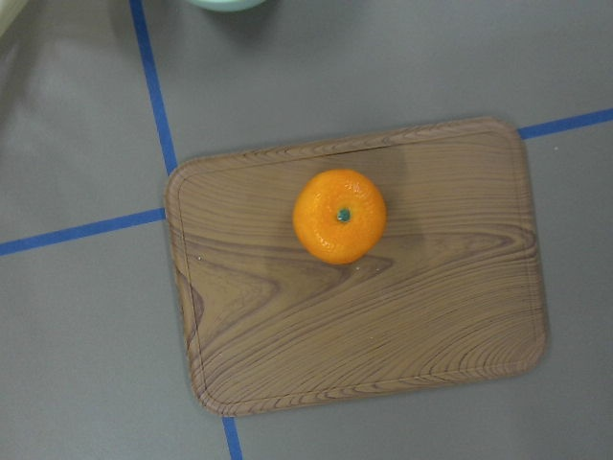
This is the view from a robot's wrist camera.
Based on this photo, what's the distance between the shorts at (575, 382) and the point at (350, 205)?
not in the image
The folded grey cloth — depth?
not visible
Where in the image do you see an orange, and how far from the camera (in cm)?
(340, 216), 31.4 centimeters
